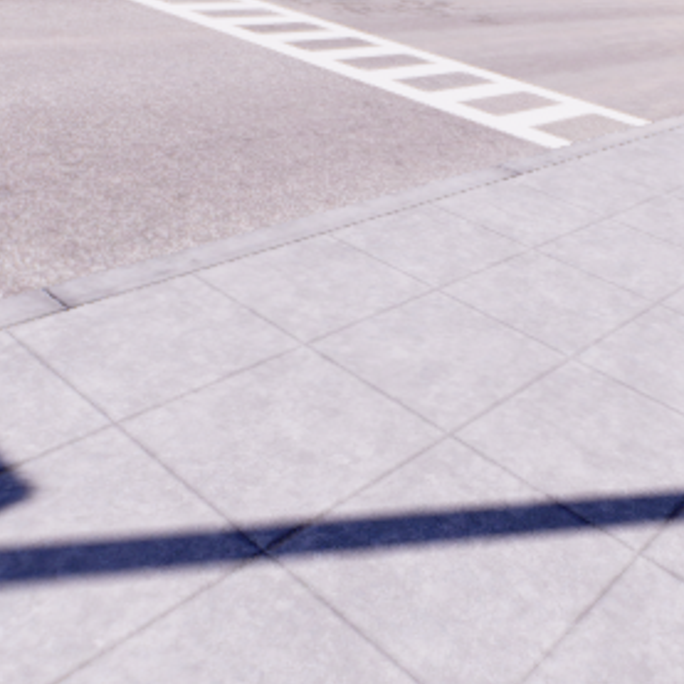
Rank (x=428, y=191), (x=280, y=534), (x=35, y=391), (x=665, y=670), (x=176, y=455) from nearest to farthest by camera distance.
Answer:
(x=665, y=670)
(x=280, y=534)
(x=176, y=455)
(x=35, y=391)
(x=428, y=191)

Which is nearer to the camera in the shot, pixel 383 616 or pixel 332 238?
pixel 383 616

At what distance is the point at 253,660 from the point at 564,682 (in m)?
1.25

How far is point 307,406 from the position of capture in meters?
4.70

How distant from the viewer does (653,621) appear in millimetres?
3401

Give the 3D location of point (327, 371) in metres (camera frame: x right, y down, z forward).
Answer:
(-0.06, 0.18, 5.01)

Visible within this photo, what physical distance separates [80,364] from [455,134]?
7.01m

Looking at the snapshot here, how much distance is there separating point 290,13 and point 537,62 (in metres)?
5.50

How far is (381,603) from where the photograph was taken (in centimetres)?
348

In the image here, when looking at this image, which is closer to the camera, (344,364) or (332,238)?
(344,364)

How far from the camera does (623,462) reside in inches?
171

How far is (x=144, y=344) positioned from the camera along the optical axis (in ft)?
17.0

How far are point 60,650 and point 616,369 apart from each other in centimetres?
363

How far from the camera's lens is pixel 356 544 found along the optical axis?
3.78 metres

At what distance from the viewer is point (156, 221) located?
7.45m

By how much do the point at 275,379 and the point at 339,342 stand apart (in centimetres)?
60

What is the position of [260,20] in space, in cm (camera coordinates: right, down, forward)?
(-152, -643, 1612)

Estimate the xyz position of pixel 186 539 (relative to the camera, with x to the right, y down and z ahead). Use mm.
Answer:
(-675, 894, 3791)

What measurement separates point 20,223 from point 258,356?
3.20 metres

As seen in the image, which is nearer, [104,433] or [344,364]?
[104,433]

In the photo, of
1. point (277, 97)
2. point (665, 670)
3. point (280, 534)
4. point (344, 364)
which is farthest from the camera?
point (277, 97)

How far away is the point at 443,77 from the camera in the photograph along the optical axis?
43.9ft

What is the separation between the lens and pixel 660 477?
4.23 m
